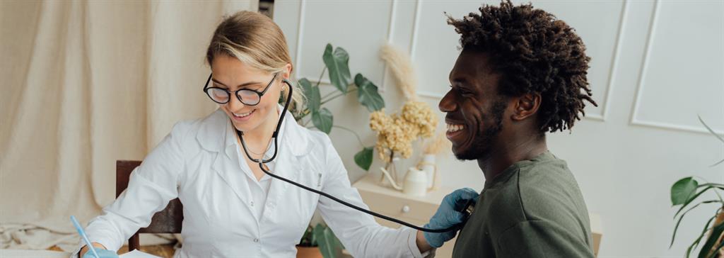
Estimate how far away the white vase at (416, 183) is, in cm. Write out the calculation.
Endpoints: (414, 167), (414, 196)
Physical span: about 12.4 cm
Apparent span = 196 - 167 = 29 px
Focal length: about 570 px
Depth = focal length * physical span / apparent span = 570 * 12.4 / 29 = 243.7 cm
